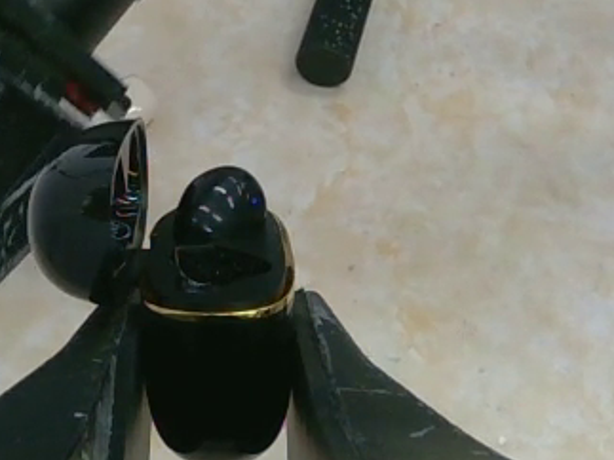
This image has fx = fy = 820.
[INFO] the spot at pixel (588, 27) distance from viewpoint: 621 millimeters.
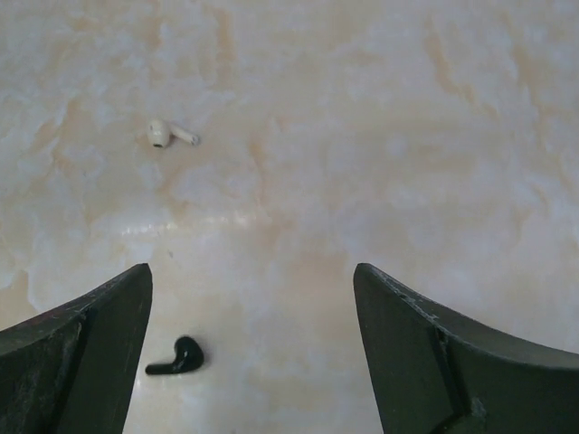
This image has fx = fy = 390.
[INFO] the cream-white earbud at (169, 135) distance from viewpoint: 244 millimeters.
